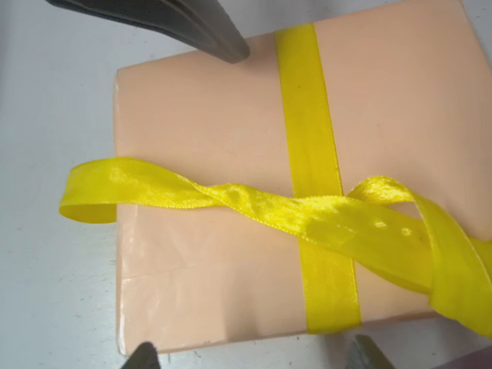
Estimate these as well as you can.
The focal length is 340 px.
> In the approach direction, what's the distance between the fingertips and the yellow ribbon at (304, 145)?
About 8 cm, forward only.
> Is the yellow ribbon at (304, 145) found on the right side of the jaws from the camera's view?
Yes.
